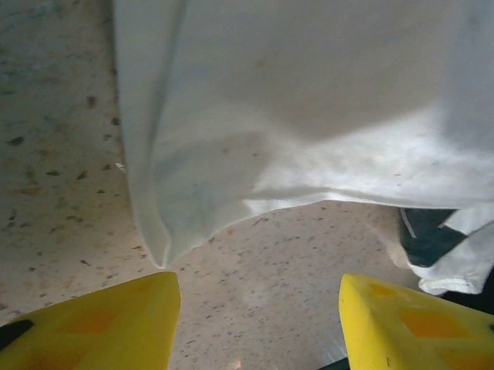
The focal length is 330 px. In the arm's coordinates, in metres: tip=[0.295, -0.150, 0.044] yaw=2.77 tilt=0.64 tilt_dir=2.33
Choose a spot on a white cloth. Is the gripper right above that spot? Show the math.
White cloth: at (279, 89)
Going straight down, the gripper lands at: (206, 215)
Gap right in the picture ≈ 0.029 m
Gap up in the picture ≈ 0.041 m
Picture right, in the arm's axes = (cos(yaw), sin(yaw)) = (cos(2.77), sin(2.77)) = (-0.932, 0.363)
Picture up, in the arm's axes = (-sin(yaw), cos(yaw)) = (-0.363, -0.932)
Move = gap right × picture right + gap up × picture up = 0.029 × (-0.932, 0.363) + 0.041 × (-0.363, -0.932) = (-0.042, -0.028) m
Goal = tip + move = (0.295, -0.150) + (-0.042, -0.028) = (0.253, -0.178) m
Length of the move = √((-0.042)² + (-0.028)²) = 0.050 m
Lined up (within 0.02 m)? 0.050 ≥ 0.02, so no
